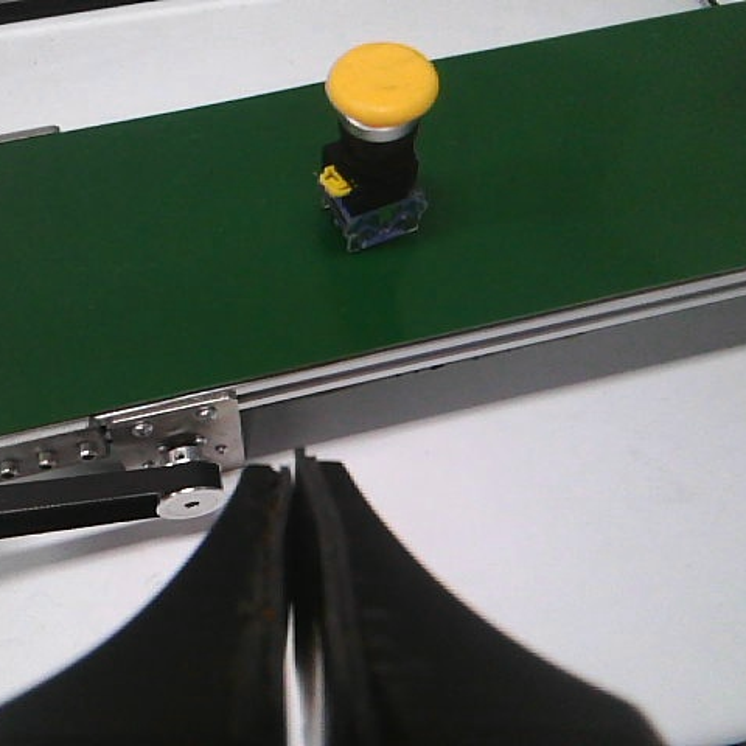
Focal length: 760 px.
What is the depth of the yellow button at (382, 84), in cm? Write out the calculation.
Physical size ≈ 3.8 cm
Endpoints: (327, 84), (437, 84)
Apparent size = 437 - 327 = 110 px
Distance from the camera = focal length * physical size / apparent size = 760 * 3.8 / 110 = 26.3 cm
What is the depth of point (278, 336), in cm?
29.7
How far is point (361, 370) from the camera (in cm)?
29.8
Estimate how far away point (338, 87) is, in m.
0.263
